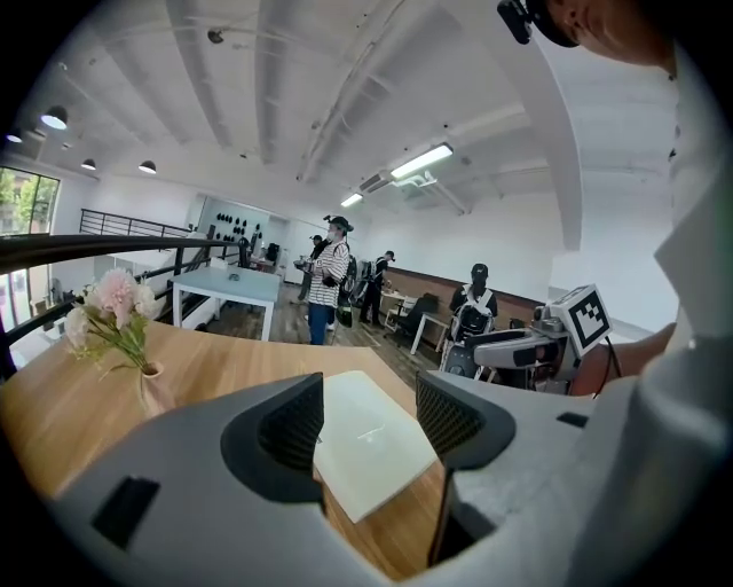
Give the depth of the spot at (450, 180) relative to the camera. roughly 2764 millimeters
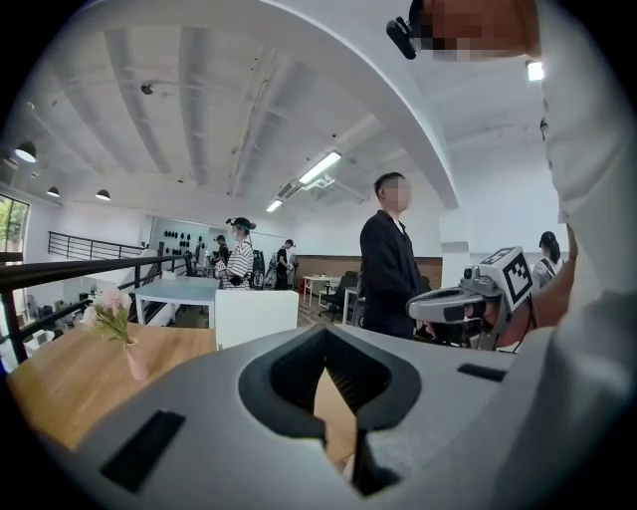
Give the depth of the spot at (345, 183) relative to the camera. roughly 3597 millimeters
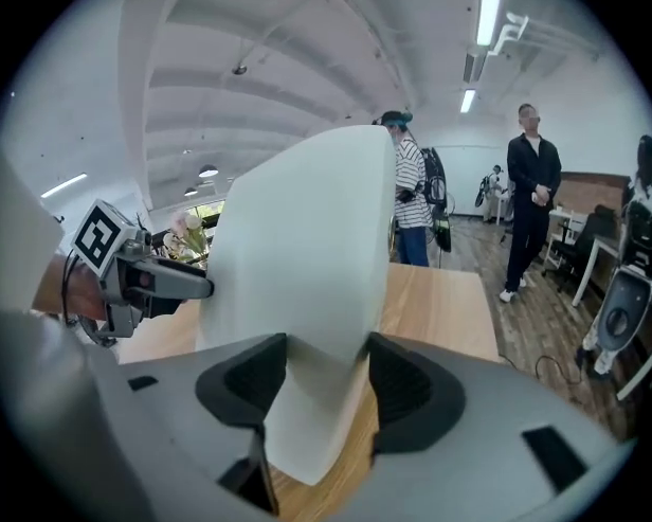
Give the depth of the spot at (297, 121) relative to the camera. roughly 4108 millimeters
